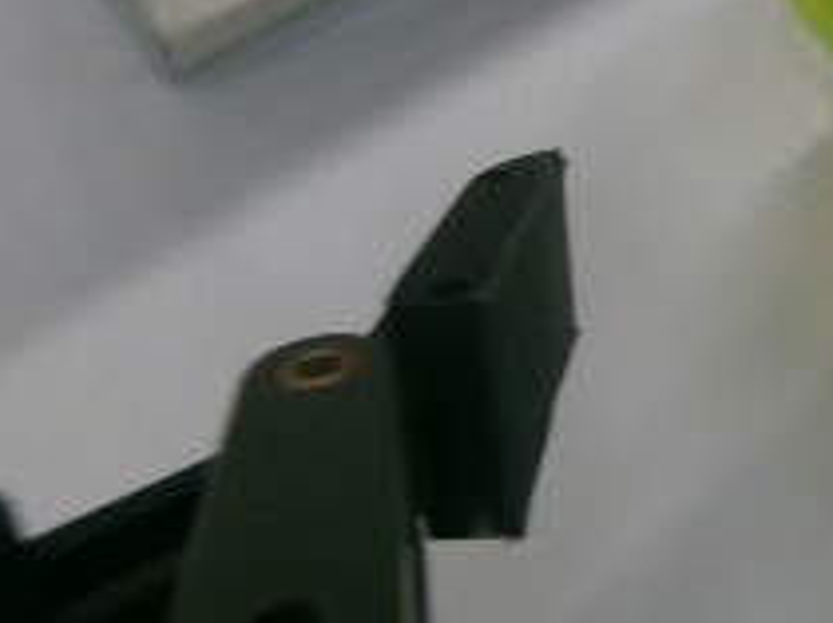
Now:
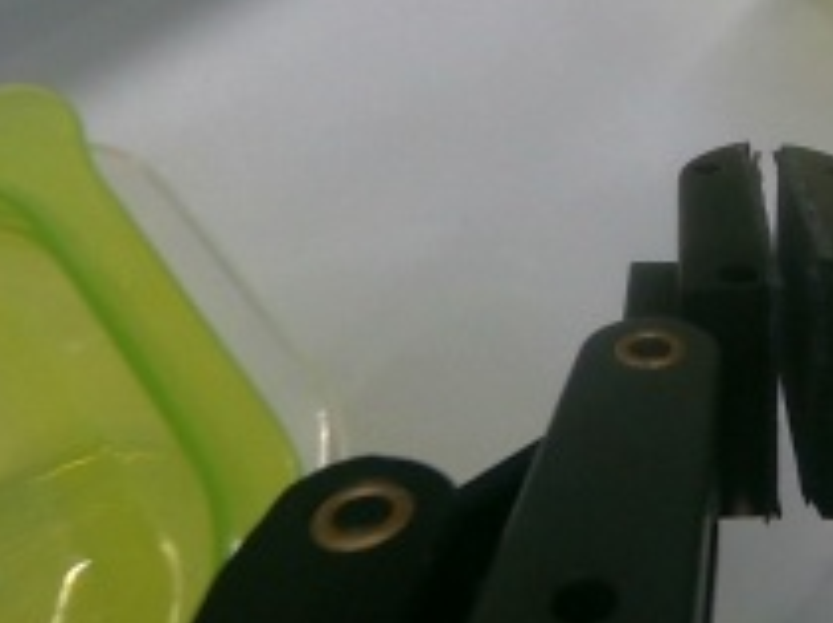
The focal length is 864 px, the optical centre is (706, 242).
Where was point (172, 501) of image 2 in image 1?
hidden
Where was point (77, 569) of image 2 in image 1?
hidden
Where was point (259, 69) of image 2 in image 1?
[576, 71]
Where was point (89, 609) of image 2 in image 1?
hidden
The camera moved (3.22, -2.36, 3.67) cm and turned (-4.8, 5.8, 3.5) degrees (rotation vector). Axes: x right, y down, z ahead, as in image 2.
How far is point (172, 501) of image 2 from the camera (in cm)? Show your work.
In image 1: hidden, so can't triangulate
Depth ≈ 13.4 cm
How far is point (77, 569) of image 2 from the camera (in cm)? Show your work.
In image 1: hidden, so can't triangulate
Depth ≈ 12.5 cm
